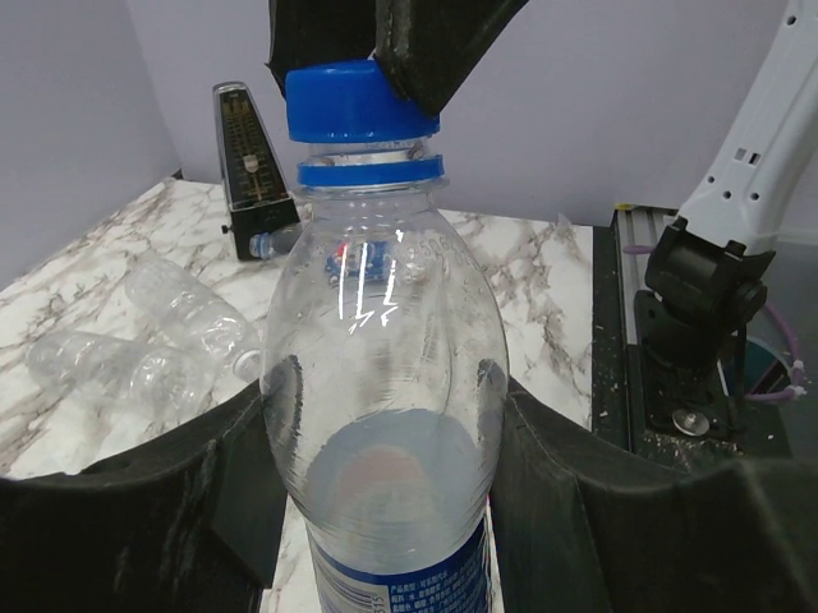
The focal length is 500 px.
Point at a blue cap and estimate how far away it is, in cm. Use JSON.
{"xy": [345, 101], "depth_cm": 8.5}
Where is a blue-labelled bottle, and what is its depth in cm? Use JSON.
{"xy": [385, 370], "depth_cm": 9.6}
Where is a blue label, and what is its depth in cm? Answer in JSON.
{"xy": [453, 586], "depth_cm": 11.3}
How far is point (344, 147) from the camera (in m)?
0.088
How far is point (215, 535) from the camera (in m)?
0.081
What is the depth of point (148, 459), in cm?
7.8
